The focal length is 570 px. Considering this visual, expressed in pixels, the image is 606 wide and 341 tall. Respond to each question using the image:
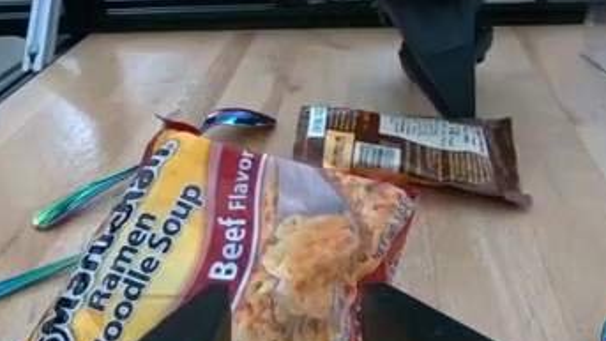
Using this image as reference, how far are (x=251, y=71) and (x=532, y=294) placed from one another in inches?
11.97

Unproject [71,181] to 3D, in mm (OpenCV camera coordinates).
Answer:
(-140, 6, 332)

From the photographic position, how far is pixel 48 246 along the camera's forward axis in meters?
0.276

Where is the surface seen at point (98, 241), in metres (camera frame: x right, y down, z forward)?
(-0.073, 0.025, 0.195)

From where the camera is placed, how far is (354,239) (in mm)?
186

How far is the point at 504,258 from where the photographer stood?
265 millimetres

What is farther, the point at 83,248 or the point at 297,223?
the point at 83,248

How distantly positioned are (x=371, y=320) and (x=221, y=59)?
43.7 cm

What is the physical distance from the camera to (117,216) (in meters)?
0.198

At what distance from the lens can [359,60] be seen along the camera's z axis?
1.608ft

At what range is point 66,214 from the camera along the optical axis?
29.6cm

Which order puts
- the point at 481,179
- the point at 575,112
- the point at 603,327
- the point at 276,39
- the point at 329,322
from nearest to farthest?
the point at 329,322, the point at 603,327, the point at 481,179, the point at 575,112, the point at 276,39

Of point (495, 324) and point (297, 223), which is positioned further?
point (495, 324)

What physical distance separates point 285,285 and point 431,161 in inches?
6.42

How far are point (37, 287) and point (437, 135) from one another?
0.225 metres

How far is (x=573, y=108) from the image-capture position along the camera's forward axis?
39.7cm

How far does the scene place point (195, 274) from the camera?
0.583 feet

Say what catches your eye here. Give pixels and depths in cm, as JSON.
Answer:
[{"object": "ramen packet", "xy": [264, 264], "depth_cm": 17.8}]
